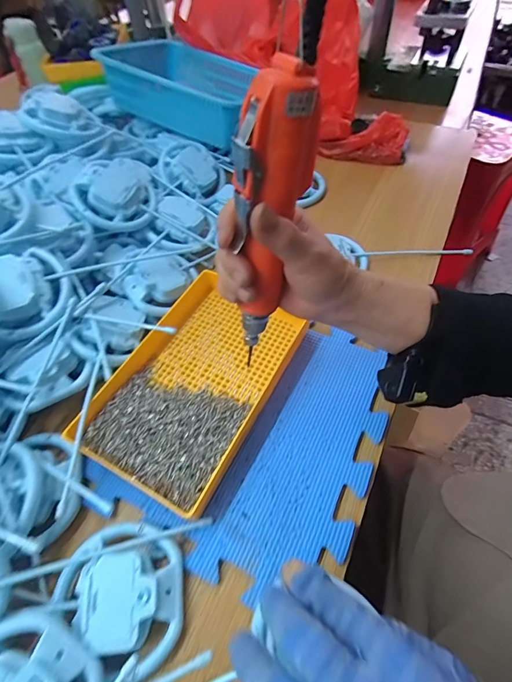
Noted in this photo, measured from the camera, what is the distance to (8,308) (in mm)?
355

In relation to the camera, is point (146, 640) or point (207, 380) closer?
point (146, 640)

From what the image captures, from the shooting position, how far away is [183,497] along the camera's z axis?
12.19 inches

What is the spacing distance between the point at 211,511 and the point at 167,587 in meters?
0.06

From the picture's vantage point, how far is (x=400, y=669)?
0.564 ft

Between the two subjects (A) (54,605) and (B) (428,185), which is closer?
(A) (54,605)

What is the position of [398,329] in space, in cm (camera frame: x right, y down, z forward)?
(11.7, -0.9, 29.4)

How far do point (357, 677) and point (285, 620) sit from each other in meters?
0.04

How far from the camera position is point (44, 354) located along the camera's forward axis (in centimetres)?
36.9

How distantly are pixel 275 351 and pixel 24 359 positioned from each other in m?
0.26

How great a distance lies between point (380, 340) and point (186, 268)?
0.28 metres

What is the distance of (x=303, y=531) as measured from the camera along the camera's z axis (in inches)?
12.15

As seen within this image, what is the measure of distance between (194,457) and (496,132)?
67.16 inches

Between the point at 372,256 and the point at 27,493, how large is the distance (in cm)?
47.9

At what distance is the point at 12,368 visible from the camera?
360 mm

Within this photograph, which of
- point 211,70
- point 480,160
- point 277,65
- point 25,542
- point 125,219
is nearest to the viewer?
point 277,65

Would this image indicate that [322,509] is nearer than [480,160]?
Yes

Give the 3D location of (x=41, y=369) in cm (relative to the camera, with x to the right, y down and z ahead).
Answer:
(-21.5, 2.8, 36.1)

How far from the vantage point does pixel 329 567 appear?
0.963ft

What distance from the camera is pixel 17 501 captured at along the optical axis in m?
0.29

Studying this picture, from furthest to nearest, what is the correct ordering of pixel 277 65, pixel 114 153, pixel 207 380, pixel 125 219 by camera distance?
pixel 114 153, pixel 125 219, pixel 207 380, pixel 277 65

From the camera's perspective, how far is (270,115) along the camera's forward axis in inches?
7.34

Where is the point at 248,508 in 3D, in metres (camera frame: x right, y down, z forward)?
(-0.007, 0.149, 0.322)
